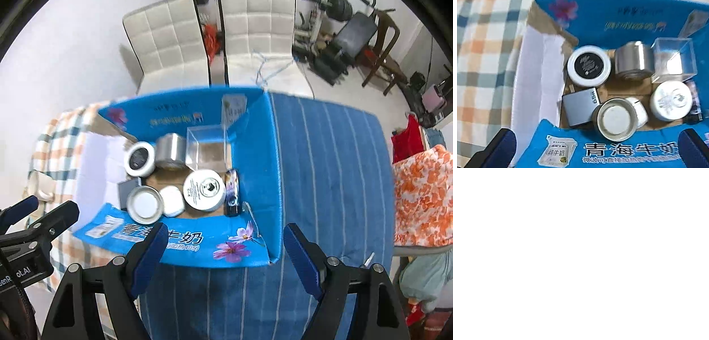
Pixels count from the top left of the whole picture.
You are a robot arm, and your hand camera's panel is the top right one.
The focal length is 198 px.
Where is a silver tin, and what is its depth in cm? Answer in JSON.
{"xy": [633, 59], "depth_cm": 27.9}
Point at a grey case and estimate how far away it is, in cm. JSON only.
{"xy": [582, 107], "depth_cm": 27.8}
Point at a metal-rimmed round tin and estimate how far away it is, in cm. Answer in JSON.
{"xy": [615, 119], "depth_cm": 25.6}
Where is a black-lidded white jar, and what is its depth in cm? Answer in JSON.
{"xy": [589, 66], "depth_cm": 30.4}
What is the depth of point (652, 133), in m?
0.28
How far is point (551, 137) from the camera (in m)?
0.27
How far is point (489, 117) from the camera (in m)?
0.30
